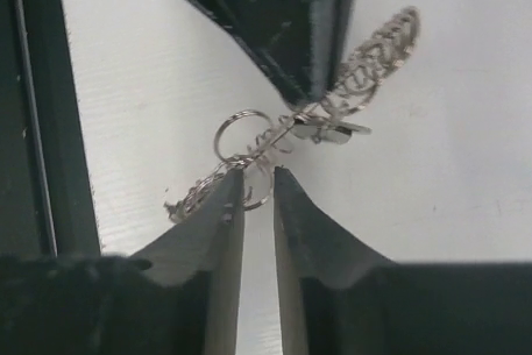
(1) Robot, how far forward along the gripper's pointing direction is the black strip at column 72, row 213 from your fingertips?
a) 32 mm
b) 68 mm
Solution: b
(2) How should I move, left or right, to get my gripper in line with the black strip at column 72, row 213?
a) left
b) right
Solution: a
